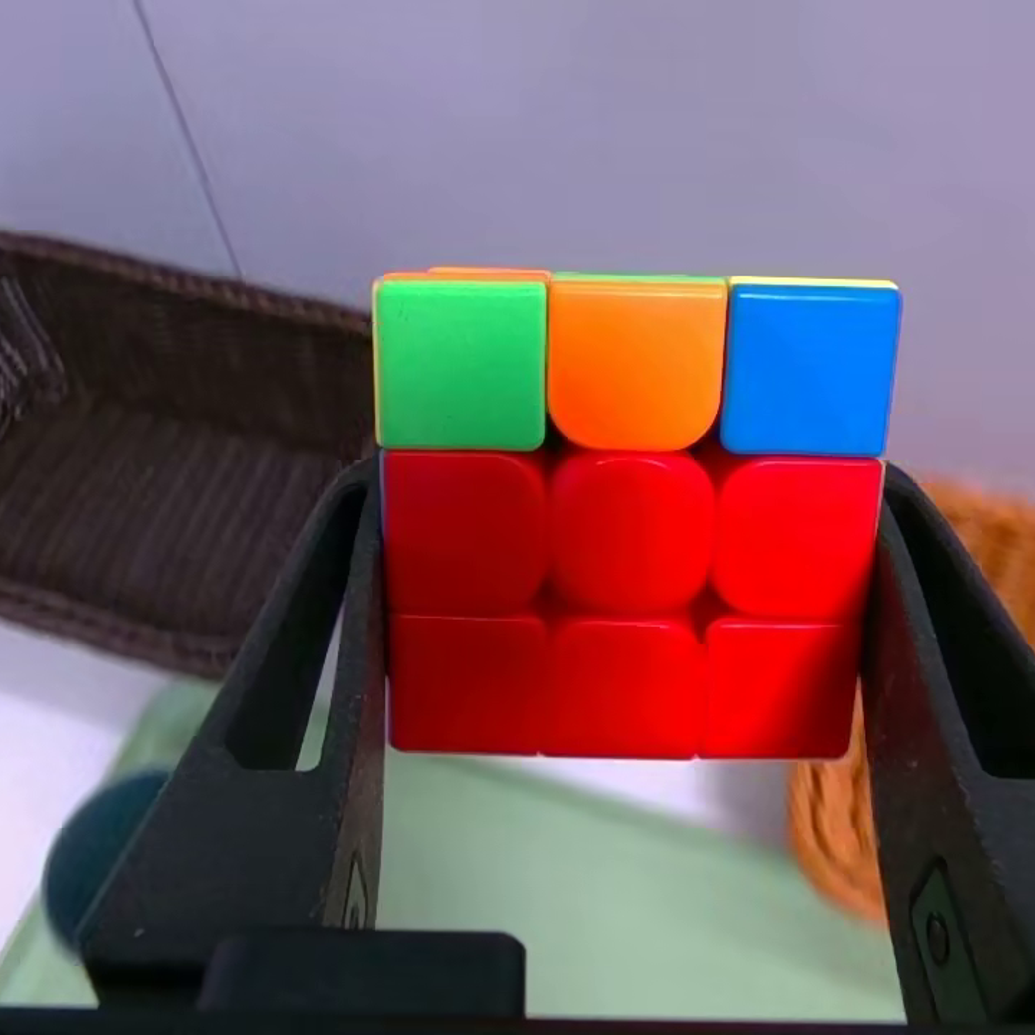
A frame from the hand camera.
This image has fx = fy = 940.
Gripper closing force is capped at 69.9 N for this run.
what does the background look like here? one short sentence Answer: There's a plain pale wall, a dark woven basket and a light green surface, all a bit blurry.
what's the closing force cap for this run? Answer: 69.9 N
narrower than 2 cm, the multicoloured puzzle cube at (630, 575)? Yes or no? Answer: No
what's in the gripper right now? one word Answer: Cube
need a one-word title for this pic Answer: Gripped
